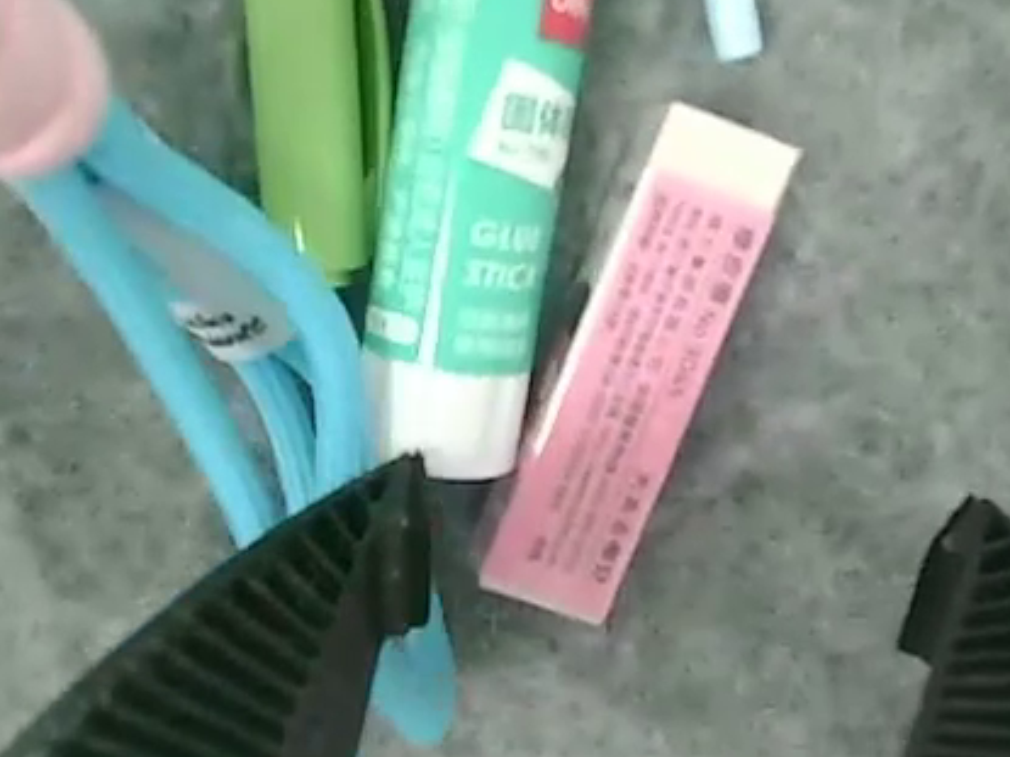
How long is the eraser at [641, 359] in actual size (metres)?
0.063 metres.
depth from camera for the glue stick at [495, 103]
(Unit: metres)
0.121 metres.
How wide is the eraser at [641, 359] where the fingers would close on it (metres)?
0.017 metres.
